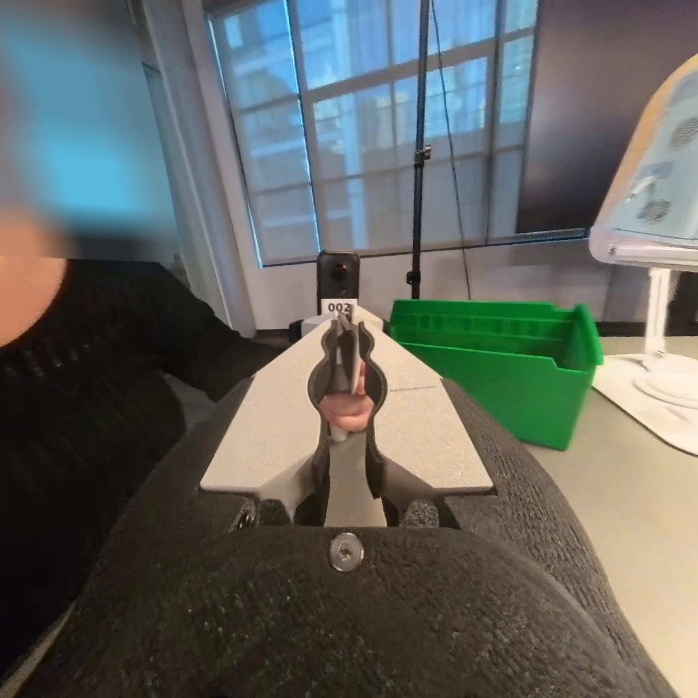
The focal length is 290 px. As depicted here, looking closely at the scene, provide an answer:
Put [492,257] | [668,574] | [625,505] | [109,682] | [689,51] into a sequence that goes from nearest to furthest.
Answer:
1. [109,682]
2. [668,574]
3. [625,505]
4. [689,51]
5. [492,257]

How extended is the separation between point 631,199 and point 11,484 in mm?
684

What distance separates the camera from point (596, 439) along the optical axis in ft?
0.987

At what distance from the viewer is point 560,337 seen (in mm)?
419

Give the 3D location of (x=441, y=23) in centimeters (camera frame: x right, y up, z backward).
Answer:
(65.9, 232.0, -208.7)

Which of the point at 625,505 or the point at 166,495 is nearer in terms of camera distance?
the point at 166,495

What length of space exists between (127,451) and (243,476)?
26.4 cm

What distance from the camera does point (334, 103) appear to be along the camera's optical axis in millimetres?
2455

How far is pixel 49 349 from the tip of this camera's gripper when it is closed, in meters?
0.244

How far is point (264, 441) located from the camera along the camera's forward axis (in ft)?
0.245

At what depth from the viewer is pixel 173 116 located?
7.793 ft

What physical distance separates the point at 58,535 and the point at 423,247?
2.832 m

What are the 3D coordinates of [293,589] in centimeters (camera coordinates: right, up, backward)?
(-0.9, -3.8, -4.6)

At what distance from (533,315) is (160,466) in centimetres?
48.8

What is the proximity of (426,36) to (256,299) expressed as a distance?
2869mm

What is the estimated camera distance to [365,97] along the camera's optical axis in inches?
93.83

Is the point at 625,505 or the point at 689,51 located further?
the point at 689,51

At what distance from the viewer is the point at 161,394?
0.312m

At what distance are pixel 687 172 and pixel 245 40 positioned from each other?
3441mm

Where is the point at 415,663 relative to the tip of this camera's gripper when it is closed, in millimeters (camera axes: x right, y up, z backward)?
(9, -55, 114)

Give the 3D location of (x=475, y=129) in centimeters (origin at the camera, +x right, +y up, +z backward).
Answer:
(97.8, 169.4, -226.1)

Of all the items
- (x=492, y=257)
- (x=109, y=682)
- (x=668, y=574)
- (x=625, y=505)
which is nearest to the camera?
(x=109, y=682)

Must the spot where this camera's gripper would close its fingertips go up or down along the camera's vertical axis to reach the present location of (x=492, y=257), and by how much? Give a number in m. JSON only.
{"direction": "up", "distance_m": 0.761}

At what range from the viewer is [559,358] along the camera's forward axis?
42.7 cm

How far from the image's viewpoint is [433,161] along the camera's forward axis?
95.04 inches

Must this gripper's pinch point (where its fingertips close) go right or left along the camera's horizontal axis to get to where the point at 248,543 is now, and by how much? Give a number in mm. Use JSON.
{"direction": "left", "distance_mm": 17}
